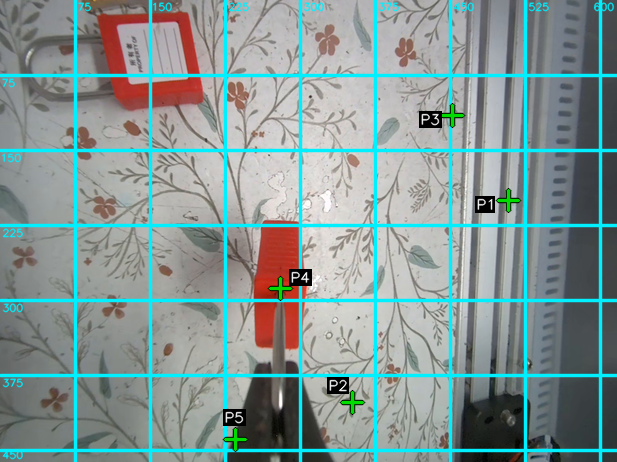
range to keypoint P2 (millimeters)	218
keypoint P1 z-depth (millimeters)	259
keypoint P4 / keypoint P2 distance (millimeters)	170
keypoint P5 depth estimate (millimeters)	60
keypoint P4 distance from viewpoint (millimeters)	98
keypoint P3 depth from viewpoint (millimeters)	227
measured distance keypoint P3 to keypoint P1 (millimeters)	94
